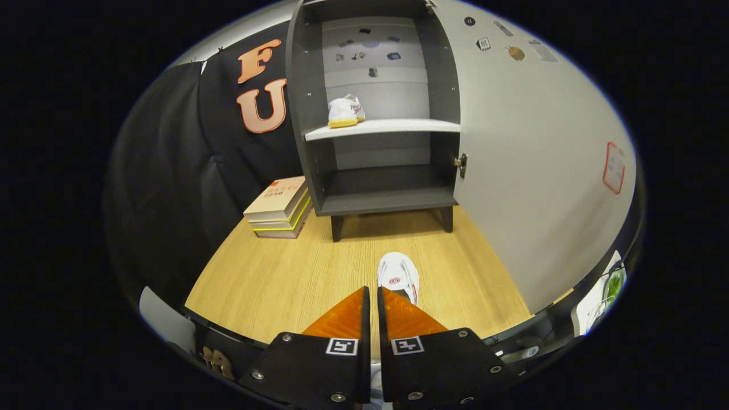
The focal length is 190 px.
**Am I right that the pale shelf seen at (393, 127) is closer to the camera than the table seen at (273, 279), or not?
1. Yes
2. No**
1

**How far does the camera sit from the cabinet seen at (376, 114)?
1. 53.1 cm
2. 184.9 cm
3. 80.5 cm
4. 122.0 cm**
1

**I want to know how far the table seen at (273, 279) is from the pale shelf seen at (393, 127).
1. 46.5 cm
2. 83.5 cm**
1

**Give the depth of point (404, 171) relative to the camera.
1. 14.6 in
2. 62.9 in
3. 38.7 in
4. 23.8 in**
4

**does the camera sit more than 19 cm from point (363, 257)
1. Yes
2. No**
1

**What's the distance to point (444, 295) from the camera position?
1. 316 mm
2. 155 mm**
1

